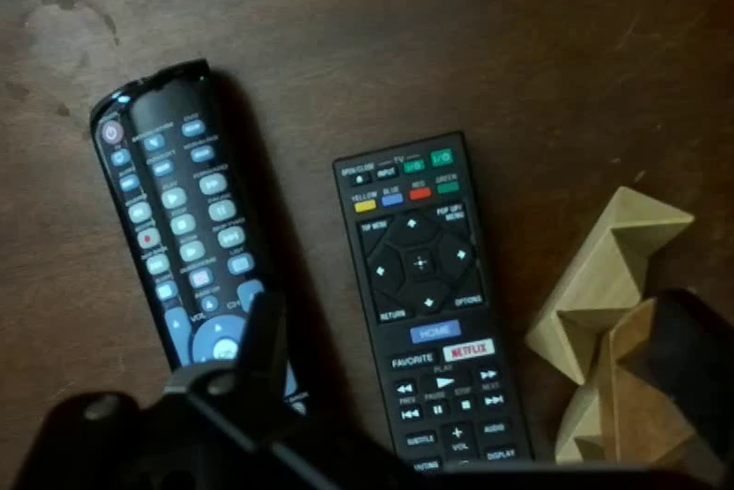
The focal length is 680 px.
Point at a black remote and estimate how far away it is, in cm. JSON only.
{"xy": [407, 192], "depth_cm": 22.5}
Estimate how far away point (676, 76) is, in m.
0.23
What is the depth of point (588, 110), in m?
0.23
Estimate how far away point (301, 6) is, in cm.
24.9
